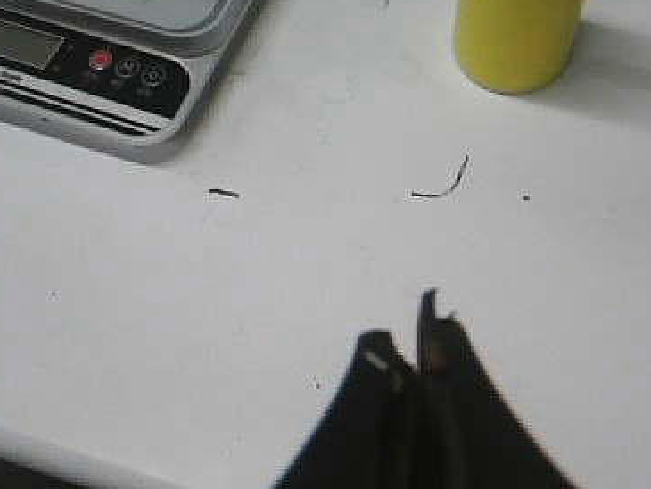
Q1. which is nearer, the spot at pixel [616, 63] or the spot at pixel [320, 388]
[A] the spot at pixel [320, 388]
[B] the spot at pixel [616, 63]
A1. [A]

Q2. How far from the camera would you say the spot at pixel [8, 381] is?
[A] 394 mm
[B] 803 mm
A2. [A]

Q3. camera to the spot at pixel [559, 150] distance pls
[A] 671 mm
[B] 435 mm
A3. [B]

